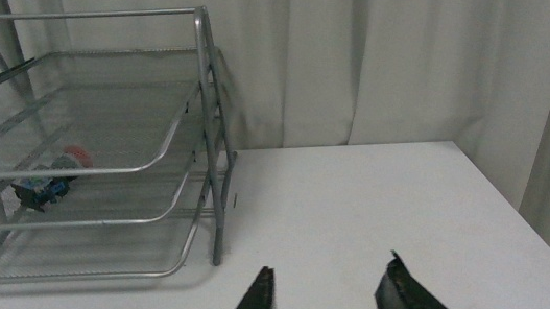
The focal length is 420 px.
1. What's the remaining forward stroke to the rack located at [82, 171]? Use m.
0.244 m.
2. lateral offset of the rack located at [82, 171] from the gripper fingers? Use m.
Left: 0.181 m.
